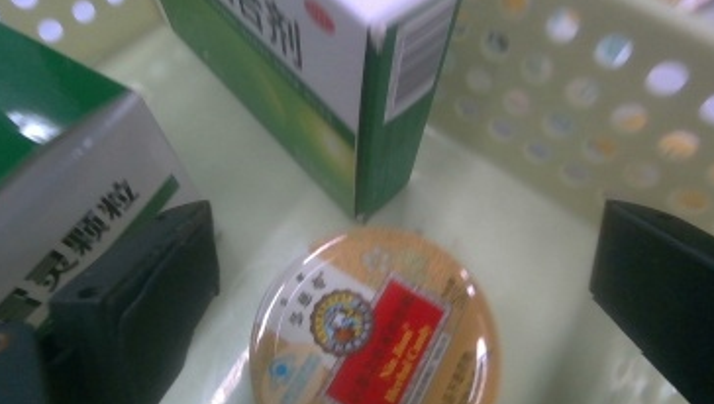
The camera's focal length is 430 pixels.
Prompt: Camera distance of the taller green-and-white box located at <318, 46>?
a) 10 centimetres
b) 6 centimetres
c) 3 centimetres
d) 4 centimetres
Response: a) 10 centimetres

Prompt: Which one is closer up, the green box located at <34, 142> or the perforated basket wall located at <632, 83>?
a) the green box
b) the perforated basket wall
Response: a) the green box

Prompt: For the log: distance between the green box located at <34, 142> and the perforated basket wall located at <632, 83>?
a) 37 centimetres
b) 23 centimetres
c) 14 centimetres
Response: c) 14 centimetres

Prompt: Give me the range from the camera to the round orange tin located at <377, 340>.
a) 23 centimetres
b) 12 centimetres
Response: b) 12 centimetres

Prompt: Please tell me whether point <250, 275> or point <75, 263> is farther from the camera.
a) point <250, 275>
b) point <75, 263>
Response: a) point <250, 275>

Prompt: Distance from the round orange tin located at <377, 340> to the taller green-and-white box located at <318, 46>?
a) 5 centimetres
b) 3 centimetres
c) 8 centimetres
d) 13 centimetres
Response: c) 8 centimetres

